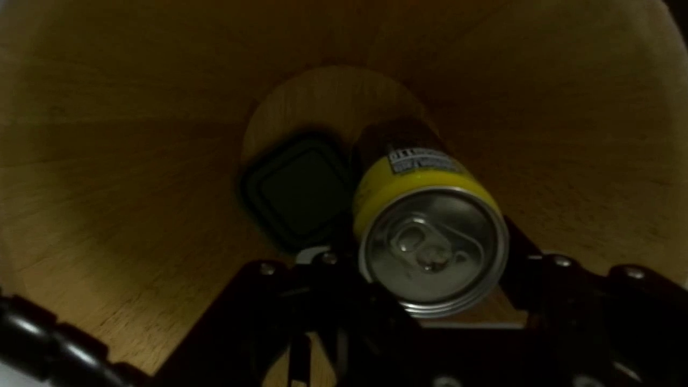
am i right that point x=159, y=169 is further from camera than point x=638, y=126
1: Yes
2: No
1
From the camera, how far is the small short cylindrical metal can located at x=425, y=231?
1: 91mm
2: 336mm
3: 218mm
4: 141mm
4
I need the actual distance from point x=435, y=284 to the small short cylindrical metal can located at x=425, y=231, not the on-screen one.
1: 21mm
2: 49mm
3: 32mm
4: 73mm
1
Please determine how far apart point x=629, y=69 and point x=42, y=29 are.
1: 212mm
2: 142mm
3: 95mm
1
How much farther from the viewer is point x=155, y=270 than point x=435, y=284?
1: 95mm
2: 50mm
1
